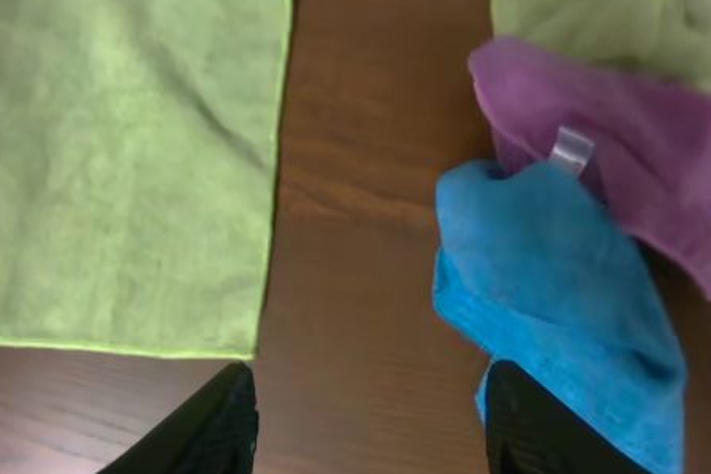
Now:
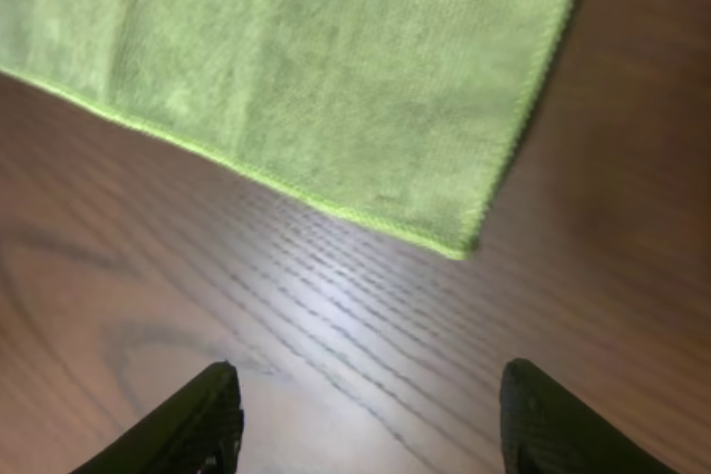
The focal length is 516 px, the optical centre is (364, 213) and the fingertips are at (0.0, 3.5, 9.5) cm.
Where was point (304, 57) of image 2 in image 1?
[144, 278]
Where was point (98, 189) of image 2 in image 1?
out of view
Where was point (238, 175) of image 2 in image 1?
[110, 354]
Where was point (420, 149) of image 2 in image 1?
[220, 310]
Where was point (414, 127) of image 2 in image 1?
[214, 300]
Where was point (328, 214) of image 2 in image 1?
[175, 358]
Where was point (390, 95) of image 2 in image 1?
[198, 287]
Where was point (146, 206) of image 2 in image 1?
[27, 400]
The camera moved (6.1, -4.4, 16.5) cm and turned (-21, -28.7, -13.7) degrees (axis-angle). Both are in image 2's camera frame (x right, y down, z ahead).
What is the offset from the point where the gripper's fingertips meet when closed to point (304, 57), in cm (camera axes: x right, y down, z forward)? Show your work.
In image 1: (144, 278)
Lens distortion: small
Without the rotation = (144, 278) rotated by (21, 28.7, 13.7) degrees = (427, 65)
Parallax in x = 427 − 304 = 123 px
Pixels from centre = 427 − 364 = 63 px
Depth = (focal length × move right − pixels from centre × move ahead) ÷ parallax = (516 × 6.1 − 63 × 16.5) ÷ 123 = (3147.6 − 1039.5) ÷ 123 = 2108.1 ÷ 123 = 17.1 cm
Right of the camera = (x − centre x) × depth ÷ focal length = (304 − 364) × 17.1 ÷ 516 = -2.0 cm
Down from the camera = (y − centre y) × depth ÷ focal length = (57 − 213) × 17.1 ÷ 516 = -5.2 cm
Offset = (right, down, depth) − fingertips = (-2.0, -5.2, 17.1) − (0.0, 3.5, 9.5) = (-2.0, -8.7, 7.6) cm
Would closing now pinch that exact spot? no
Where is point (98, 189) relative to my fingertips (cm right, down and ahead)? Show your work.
In image 1: out of view, so can't triangulate
Depth by eye ≈ 22.7 cm
Right of the camera = (x − centre x) × depth ÷ focal length = (98 − 364) × 22.7 ÷ 516 = -11.7 cm
Down from the camera = (y − centre y) × depth ÷ focal length = (189 − 213) × 22.7 ÷ 516 = -1.1 cm
Offset = (right, down, depth) − fingertips = (-11.7, -1.1, 22.7) − (0.0, 3.5, 9.5) = (-11.7, -4.6, 13.2) cm
Would closing now pinch that exact spot? no
